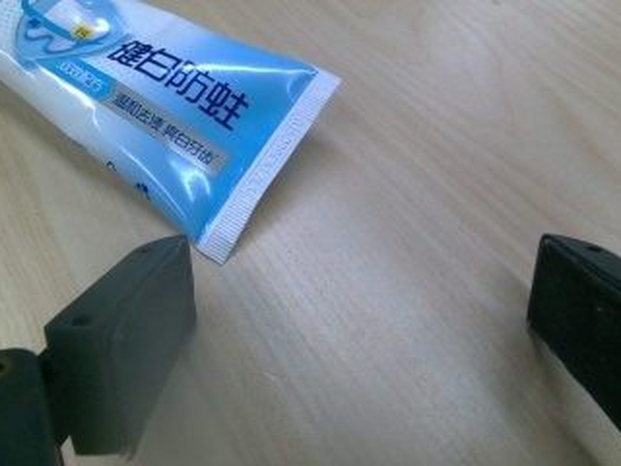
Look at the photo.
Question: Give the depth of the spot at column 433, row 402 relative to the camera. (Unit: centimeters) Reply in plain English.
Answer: In camera coordinates, the spot at column 433, row 402 has a depth of 9.2 cm.

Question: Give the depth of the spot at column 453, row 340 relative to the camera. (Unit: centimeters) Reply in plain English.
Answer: In camera coordinates, the spot at column 453, row 340 has a depth of 9.8 cm.

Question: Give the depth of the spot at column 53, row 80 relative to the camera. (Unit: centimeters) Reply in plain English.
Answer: In camera coordinates, the spot at column 53, row 80 has a depth of 11.2 cm.

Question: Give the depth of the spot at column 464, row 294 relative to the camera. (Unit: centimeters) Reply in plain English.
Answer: In camera coordinates, the spot at column 464, row 294 has a depth of 10.3 cm.

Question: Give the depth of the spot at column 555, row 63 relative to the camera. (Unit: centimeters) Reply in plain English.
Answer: In camera coordinates, the spot at column 555, row 63 has a depth of 14.0 cm.

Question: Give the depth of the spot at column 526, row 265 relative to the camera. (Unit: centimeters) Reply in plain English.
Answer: In camera coordinates, the spot at column 526, row 265 has a depth of 10.6 cm.

